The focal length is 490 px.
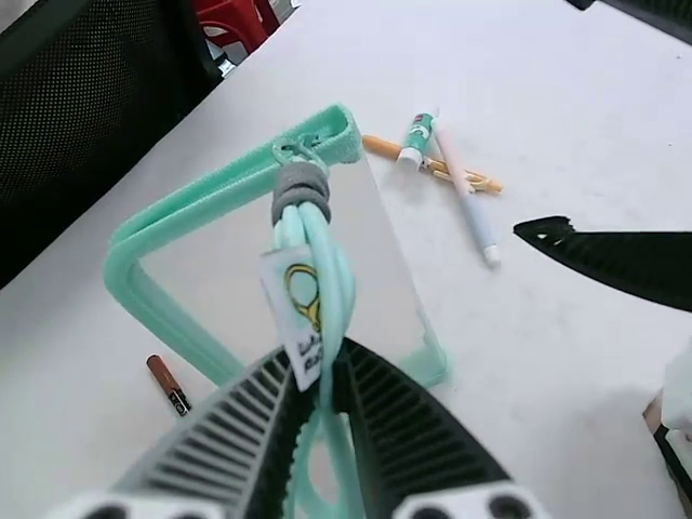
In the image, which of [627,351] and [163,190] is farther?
[163,190]

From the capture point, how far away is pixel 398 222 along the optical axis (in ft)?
1.391

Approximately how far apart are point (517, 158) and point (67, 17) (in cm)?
42.1

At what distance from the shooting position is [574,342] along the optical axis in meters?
0.343

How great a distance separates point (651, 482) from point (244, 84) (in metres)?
0.521

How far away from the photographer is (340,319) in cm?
12.4

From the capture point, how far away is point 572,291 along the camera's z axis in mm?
358

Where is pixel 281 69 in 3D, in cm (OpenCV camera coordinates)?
(-7.3, -21.6, 55.0)

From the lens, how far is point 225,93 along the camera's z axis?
561 mm

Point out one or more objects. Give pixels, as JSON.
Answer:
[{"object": "mint cord", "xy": [314, 250]}]

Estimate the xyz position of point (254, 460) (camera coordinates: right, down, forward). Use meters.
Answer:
(-0.017, 0.037, 0.091)

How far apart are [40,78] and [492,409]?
1.563 ft

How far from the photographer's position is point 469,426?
341 mm

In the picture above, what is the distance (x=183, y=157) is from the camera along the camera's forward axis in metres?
0.535

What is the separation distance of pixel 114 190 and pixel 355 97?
0.931 ft

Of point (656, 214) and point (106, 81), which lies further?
point (106, 81)

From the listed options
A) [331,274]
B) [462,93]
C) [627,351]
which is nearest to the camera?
[331,274]

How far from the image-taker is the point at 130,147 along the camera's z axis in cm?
56.2
